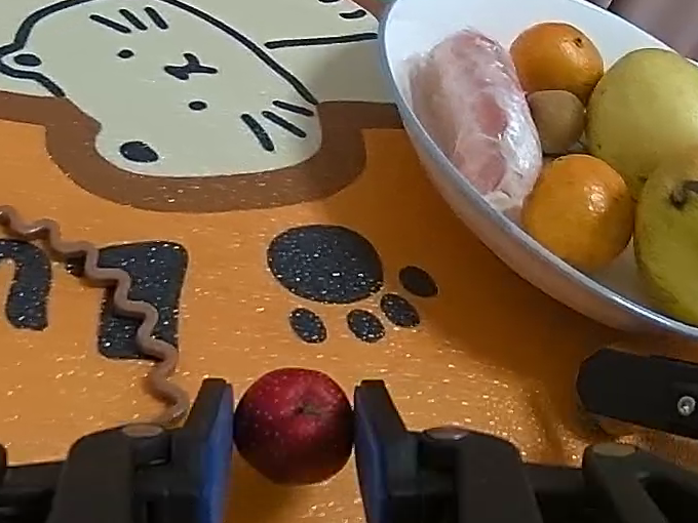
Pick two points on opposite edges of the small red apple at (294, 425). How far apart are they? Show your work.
Physical span ~ 2.3 cm
Edge pixels: (294, 368), (294, 484)
Apparent span = 484 - 368 = 116 px
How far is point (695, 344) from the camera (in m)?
0.255
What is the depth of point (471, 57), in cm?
26.1
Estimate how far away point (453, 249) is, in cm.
26.0
